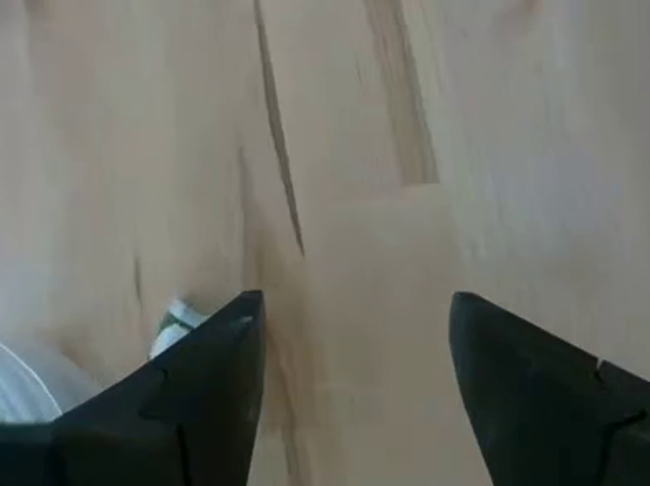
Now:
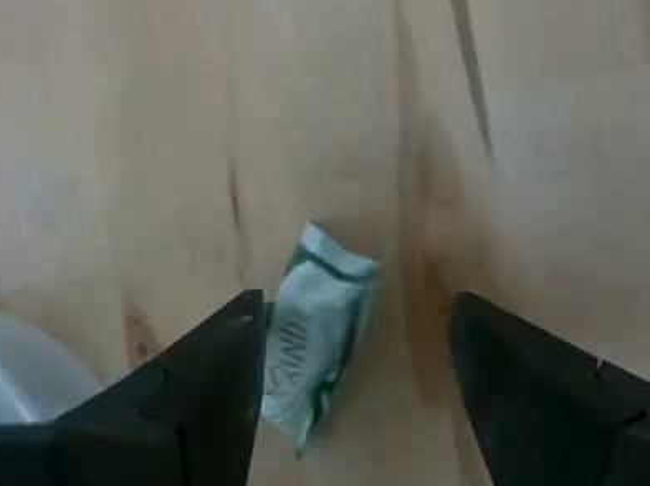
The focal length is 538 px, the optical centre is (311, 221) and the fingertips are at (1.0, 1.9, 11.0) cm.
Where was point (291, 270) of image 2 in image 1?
[163, 330]
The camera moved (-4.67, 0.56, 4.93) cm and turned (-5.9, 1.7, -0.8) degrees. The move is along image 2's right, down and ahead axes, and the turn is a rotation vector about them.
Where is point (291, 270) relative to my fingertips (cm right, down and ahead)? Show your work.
Same point in image 1: (163, 330)
Lens distortion: small
Corrected for the turn = (163, 330) rotated by (5.9, -1.7, 0.8) degrees = (147, 272)
Disparity in x = 147 - 291 = -144 px
Pixels from centre = 147 - 311 = -164 px
Depth = (focal length * move right - pixels from centre * move ahead) / disparity = (538 * (-4.67) - (-164) * 4.93) / (-144) = (-2512.46 - (-808.52)) / (-144) = -1703.94 / (-144) = 11.8 cm
Right of the camera = (x - centre x) * depth / focal length = (291 - 311) * 11.8 / 538 = -0.4 cm
Down from the camera = (y - centre y) * depth / focal length = (270 - 221) * 11.8 / 538 = 1.1 cm
Offset = (right, down, depth) - fingertips = (-0.4, 1.1, 11.8) - (1.0, 1.9, 11.0) = (-1.4, -0.8, 0.8) cm
Between the fingers? maybe
